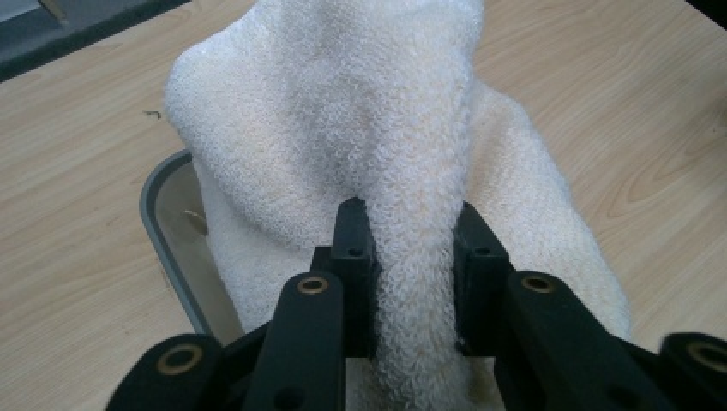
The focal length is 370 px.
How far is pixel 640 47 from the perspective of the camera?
0.423 metres

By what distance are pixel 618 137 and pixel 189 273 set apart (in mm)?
414

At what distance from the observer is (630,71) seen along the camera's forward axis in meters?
0.410

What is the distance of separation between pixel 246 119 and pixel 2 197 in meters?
0.361

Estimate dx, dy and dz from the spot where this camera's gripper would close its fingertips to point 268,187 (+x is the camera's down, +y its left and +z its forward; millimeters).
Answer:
(-13, 39, 2)

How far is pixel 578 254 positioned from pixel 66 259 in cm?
38.3

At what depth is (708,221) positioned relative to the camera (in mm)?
346

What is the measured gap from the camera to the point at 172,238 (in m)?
0.251

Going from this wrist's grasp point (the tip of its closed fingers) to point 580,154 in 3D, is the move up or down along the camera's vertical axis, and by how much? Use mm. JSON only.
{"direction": "up", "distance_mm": 58}

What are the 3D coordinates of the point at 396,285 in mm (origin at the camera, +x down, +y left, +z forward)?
(18, -7, 84)

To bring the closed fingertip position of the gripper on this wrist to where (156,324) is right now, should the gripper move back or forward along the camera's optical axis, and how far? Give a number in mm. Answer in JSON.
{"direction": "forward", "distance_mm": 187}

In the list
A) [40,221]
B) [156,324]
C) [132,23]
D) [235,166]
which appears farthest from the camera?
[132,23]

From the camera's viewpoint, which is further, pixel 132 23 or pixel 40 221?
pixel 132 23

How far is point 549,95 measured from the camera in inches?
15.60

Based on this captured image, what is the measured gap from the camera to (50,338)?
295mm

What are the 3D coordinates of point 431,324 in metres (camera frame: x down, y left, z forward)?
(0.026, -0.015, 0.081)

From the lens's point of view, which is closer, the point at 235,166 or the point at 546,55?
the point at 235,166

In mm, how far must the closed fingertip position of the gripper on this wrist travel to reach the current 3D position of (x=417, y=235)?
28

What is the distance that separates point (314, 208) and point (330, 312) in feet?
0.163

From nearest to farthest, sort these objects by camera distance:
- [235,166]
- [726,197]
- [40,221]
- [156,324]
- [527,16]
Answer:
[235,166] < [156,324] < [40,221] < [726,197] < [527,16]

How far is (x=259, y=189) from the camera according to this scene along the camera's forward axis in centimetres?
11.5

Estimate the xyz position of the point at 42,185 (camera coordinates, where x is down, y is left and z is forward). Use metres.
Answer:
(-0.019, 0.298, 0.341)

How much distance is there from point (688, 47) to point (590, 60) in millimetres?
118

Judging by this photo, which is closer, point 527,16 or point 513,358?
point 513,358

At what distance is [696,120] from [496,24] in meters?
0.234

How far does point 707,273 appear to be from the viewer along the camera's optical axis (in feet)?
1.078

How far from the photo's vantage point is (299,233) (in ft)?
0.363
